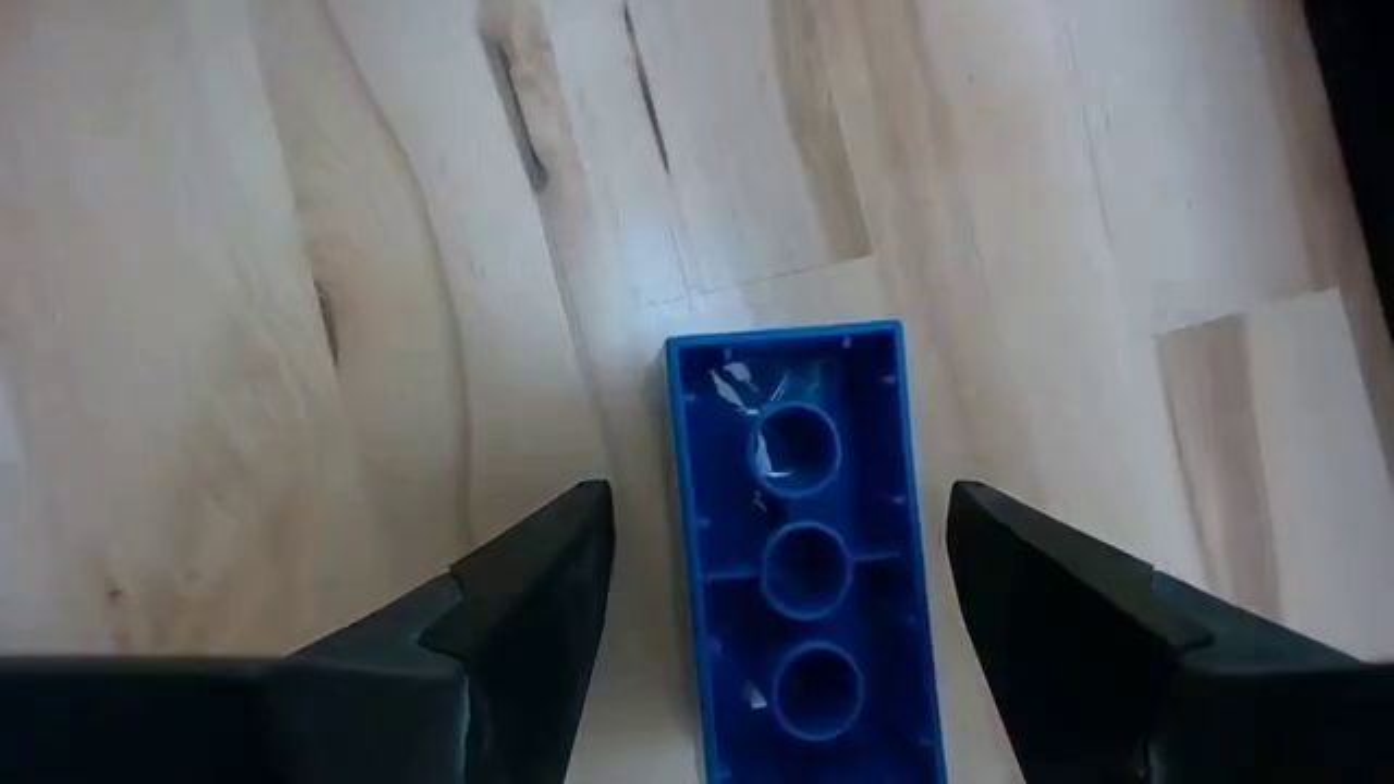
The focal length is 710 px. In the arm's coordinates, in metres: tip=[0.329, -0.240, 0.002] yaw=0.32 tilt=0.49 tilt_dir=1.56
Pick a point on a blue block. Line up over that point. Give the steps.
Blue block: at (787, 395)
Where the gripper would land: (775, 519)
Offset right in the picture: about -0.003 m
Offset up in the picture: about 0.018 m
Picture right, in the arm's axes = (cos(yaw), sin(yaw)) = (cos(0.32), sin(0.32)) = (0.949, 0.315)
Picture up, in the arm's axes = (-sin(yaw), cos(yaw)) = (-0.315, 0.949)
Move = offset right * picture right + offset up * picture up = -0.003 * (0.949, 0.315) + 0.018 * (-0.315, 0.949) = (-0.009, 0.016) m
Target = tip + move = (0.329, -0.240) + (-0.009, 0.016) = (0.320, -0.224) m
Length of the move = sqrt((-0.009)^2 + 0.016^2) = 0.018 m
Already lined up (within 0.02 m)? 0.018 < 0.02, so yes
